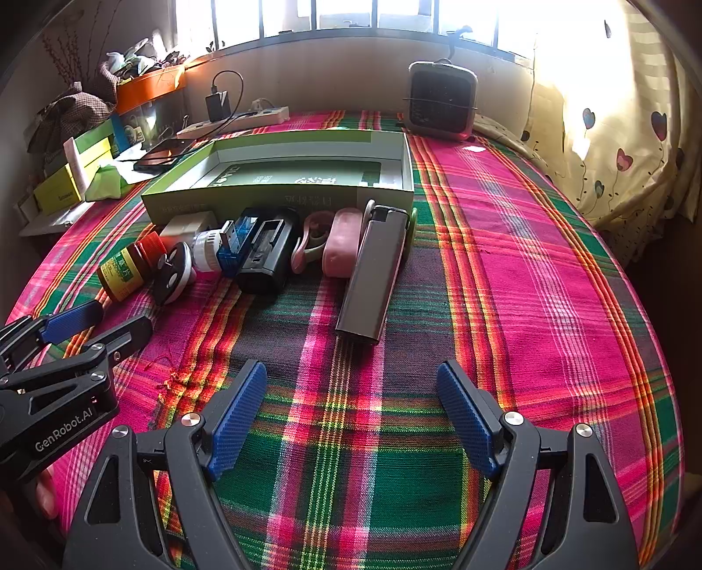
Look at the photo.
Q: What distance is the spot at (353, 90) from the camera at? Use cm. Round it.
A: Approximately 49 centimetres.
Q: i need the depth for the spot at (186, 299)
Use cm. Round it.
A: Looks like 15 centimetres.
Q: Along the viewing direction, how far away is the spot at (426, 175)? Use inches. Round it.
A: The spot at (426, 175) sits about 10 inches away.
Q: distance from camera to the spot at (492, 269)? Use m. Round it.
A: Roughly 0.17 metres.
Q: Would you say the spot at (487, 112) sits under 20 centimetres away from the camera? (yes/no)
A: no
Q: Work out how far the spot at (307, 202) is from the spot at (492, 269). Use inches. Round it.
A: It comes to 5 inches.
